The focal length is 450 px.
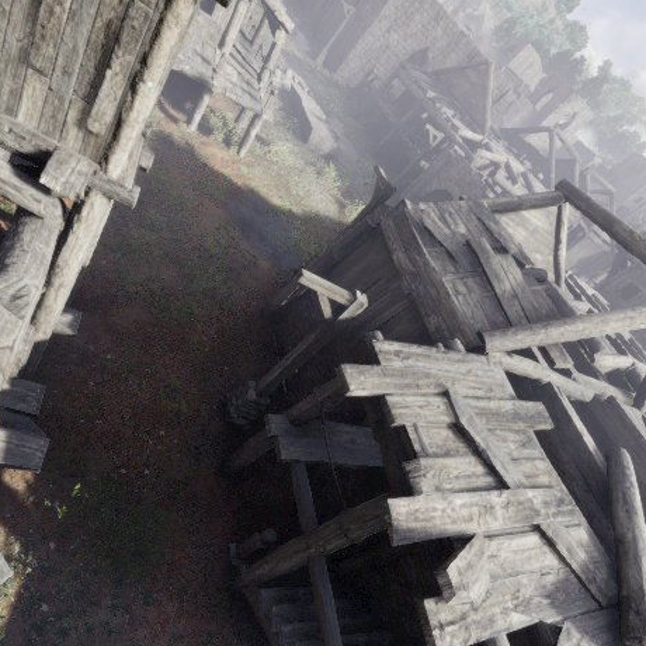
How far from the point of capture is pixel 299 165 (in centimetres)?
2252

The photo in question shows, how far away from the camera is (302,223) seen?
19.4 meters

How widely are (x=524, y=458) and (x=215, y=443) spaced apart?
653 centimetres

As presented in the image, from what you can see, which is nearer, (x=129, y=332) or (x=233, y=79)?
(x=129, y=332)

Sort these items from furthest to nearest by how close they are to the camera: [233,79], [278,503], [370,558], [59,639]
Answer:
[233,79], [278,503], [370,558], [59,639]

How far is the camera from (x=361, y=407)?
10.4 m

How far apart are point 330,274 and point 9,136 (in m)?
8.50

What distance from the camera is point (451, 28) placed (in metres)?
37.8

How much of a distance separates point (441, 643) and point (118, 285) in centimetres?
1023

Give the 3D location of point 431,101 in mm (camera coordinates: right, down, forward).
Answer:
(7719, -15795, 32248)

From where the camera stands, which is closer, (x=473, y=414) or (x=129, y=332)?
(x=473, y=414)

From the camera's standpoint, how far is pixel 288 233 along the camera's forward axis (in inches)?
722

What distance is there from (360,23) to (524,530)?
4211 centimetres

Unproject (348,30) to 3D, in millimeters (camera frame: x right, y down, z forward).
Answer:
(2184, -25224, 38679)

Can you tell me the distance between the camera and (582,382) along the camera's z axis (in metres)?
11.4

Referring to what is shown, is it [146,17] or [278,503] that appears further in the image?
[278,503]

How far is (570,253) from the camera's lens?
40.6 m

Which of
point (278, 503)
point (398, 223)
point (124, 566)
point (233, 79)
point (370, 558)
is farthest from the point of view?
point (233, 79)

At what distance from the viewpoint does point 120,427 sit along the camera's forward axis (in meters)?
9.16

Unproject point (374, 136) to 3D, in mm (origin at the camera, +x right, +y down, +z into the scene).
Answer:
(3957, -14559, 35206)

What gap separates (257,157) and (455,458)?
17670mm

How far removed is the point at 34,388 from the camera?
687cm

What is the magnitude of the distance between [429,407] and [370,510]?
175 cm
